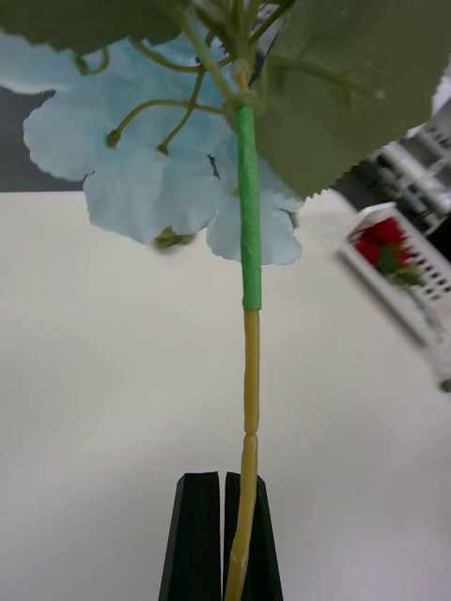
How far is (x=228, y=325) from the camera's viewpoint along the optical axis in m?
0.52

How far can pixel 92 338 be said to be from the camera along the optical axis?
0.39m

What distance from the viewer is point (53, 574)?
25.5 centimetres

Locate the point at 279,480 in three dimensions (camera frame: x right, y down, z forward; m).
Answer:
(0.062, 0.199, 0.405)

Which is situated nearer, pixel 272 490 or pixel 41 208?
pixel 272 490

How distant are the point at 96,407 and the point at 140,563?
0.13 metres

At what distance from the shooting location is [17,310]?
361 millimetres

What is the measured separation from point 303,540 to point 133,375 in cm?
24.4

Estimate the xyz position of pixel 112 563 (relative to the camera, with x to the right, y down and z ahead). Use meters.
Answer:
(-0.084, 0.200, 0.277)

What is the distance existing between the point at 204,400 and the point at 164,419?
0.187 feet

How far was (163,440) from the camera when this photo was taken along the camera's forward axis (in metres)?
0.36

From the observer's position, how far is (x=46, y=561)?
0.26 m

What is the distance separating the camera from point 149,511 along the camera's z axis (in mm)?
314

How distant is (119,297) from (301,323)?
317 millimetres

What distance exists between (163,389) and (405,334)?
2.118ft

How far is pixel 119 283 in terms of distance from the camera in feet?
1.50

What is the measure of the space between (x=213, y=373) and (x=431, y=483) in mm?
390

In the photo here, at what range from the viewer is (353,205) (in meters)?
4.06

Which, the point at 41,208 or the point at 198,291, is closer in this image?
the point at 41,208

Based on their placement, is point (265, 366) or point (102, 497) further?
point (265, 366)

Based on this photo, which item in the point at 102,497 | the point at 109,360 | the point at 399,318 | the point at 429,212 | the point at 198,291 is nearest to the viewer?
the point at 102,497

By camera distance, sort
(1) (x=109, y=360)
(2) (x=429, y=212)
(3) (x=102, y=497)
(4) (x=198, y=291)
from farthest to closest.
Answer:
(2) (x=429, y=212), (4) (x=198, y=291), (1) (x=109, y=360), (3) (x=102, y=497)

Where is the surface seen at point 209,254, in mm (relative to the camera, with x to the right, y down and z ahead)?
(-22, -75, 600)
